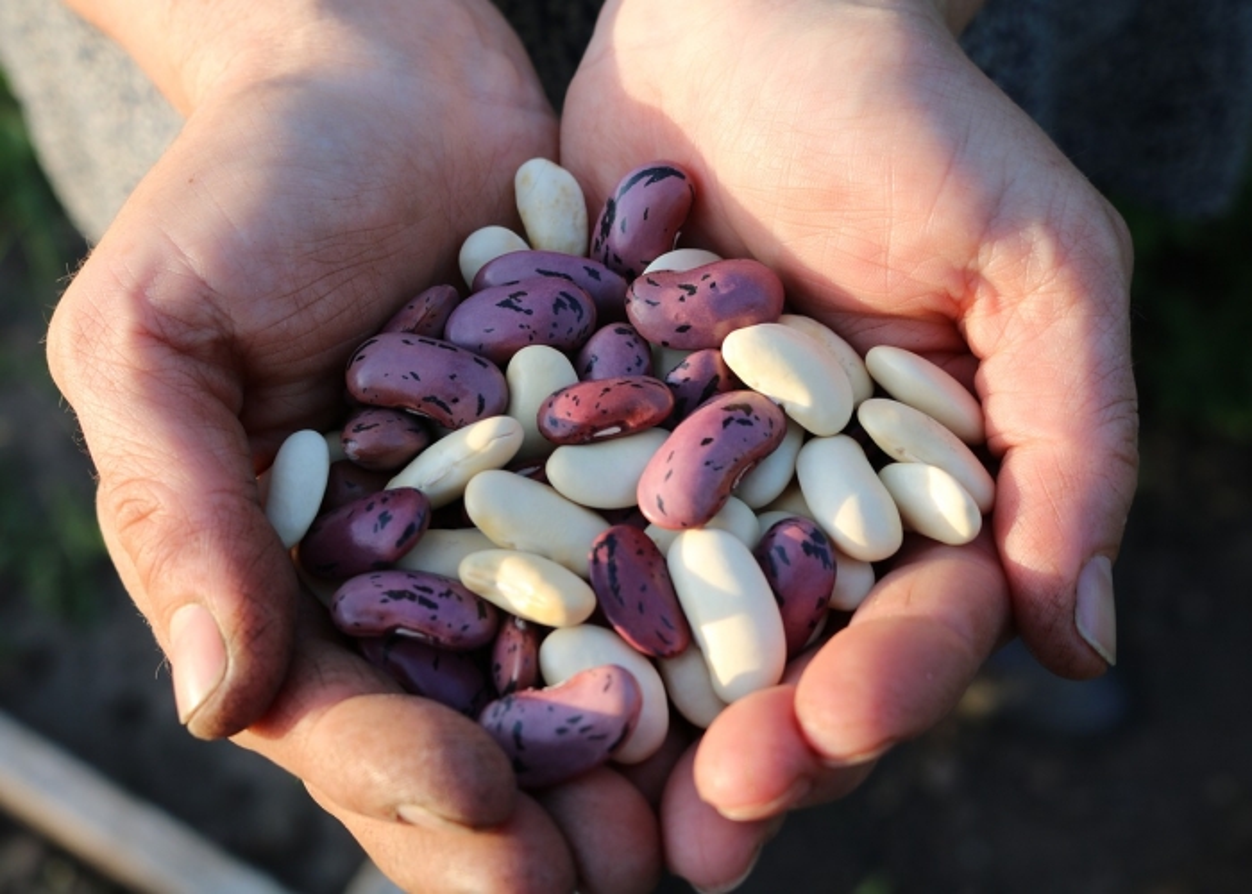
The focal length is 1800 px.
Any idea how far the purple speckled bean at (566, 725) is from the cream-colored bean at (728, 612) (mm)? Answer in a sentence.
In the real scene, the purple speckled bean at (566, 725) and the cream-colored bean at (728, 612) are separated by 27 mm, point to point.
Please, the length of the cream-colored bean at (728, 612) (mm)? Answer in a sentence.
Physically, the cream-colored bean at (728, 612) is about 22 mm in length.
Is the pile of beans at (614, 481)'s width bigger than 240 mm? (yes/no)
No.
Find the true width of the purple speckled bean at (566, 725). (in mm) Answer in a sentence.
Edge to edge, the purple speckled bean at (566, 725) spans 11 mm.
